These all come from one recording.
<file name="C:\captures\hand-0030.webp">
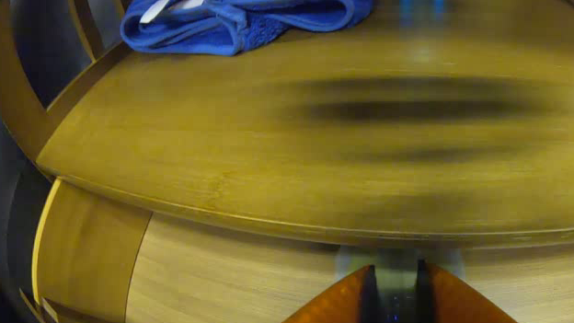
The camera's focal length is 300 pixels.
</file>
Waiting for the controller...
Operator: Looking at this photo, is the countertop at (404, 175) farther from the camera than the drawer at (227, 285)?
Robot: No.
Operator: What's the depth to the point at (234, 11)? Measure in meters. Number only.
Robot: 0.143
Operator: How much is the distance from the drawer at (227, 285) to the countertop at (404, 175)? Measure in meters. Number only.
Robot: 0.157
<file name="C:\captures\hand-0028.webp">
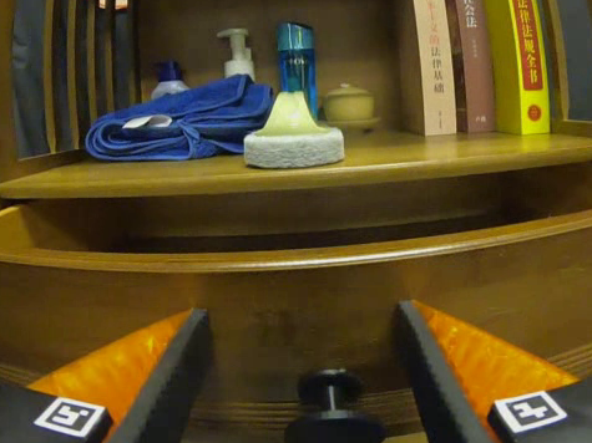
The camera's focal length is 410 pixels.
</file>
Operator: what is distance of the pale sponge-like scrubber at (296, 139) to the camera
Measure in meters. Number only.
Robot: 0.285
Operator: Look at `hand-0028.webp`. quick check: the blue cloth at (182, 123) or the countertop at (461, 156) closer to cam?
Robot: countertop
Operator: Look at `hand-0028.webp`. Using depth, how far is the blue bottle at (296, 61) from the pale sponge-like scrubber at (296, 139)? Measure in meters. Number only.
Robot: 0.310
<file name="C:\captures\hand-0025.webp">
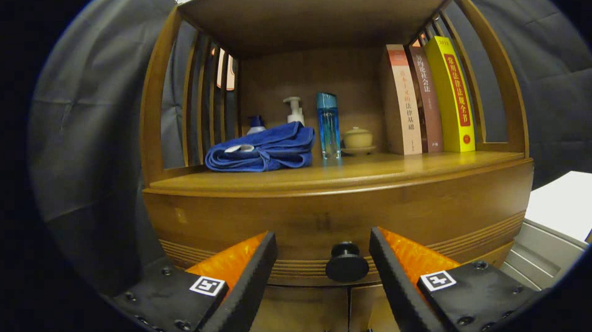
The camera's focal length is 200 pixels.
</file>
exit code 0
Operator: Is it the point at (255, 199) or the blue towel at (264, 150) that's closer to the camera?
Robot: point at (255, 199)
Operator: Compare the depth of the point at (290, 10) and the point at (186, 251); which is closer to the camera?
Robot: point at (186, 251)
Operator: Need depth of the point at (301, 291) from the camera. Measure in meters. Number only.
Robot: 0.207
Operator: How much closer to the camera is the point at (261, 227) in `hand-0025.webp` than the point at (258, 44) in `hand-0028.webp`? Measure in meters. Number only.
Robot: 0.376
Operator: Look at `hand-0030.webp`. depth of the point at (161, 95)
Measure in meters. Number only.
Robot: 0.163
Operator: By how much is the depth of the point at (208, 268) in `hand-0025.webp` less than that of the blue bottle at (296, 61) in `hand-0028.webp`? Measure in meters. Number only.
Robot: 0.437
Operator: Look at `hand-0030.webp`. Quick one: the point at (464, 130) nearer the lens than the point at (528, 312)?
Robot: Yes.
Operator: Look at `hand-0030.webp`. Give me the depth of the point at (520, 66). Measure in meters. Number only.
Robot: 0.102
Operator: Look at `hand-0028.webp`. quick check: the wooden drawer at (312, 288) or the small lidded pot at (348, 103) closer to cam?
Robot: wooden drawer
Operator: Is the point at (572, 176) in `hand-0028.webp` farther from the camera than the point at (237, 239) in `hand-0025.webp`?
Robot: Yes.
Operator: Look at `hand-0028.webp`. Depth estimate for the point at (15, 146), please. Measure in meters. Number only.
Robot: 0.312
